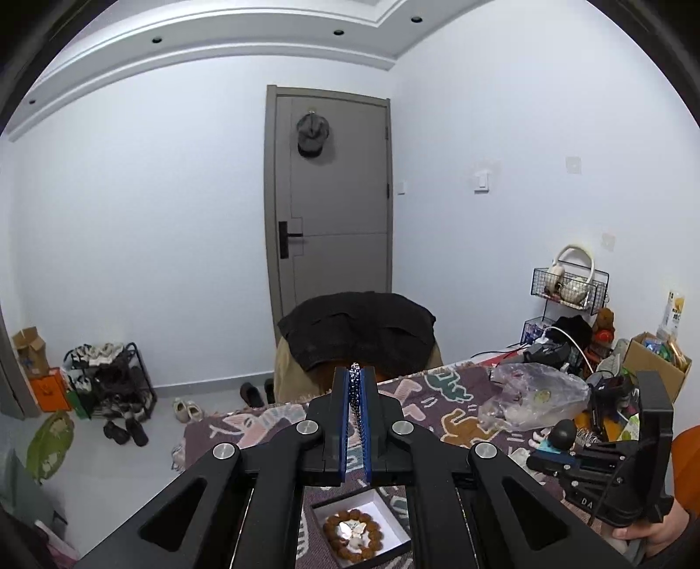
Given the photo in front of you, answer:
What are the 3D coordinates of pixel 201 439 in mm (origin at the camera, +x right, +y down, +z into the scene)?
(-313, 279, 444)

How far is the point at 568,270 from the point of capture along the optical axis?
28.81 inches

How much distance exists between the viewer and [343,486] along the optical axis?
1.259 ft

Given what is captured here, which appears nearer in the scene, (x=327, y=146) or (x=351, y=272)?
(x=327, y=146)

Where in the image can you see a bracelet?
(353, 539)

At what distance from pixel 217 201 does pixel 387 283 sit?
1323 mm

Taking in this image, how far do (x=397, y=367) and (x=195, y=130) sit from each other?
1699mm

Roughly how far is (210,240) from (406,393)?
1422 mm

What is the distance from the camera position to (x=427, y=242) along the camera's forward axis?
60.22 inches

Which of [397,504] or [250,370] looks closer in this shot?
[397,504]

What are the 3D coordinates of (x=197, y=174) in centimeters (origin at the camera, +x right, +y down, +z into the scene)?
(-92.8, -77.7, 128.4)

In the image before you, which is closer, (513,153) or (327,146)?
(513,153)

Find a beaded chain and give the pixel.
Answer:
[357,396]

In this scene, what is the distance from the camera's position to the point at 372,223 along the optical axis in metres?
1.815

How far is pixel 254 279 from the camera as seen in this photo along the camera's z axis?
1.620 metres

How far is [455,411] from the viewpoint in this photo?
55.4cm

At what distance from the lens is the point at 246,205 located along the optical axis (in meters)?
1.467

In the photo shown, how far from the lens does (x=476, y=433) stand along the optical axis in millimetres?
481

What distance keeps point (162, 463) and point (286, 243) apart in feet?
5.071
